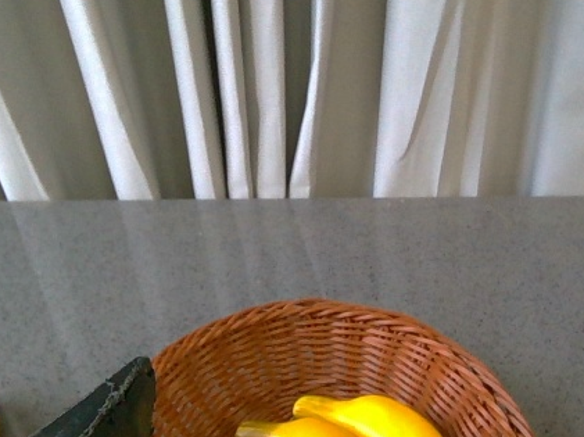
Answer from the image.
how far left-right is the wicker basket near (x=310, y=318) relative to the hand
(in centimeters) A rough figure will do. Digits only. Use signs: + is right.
-3

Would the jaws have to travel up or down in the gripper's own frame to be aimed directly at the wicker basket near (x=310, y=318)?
down

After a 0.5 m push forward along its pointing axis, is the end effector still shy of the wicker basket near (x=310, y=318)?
No.

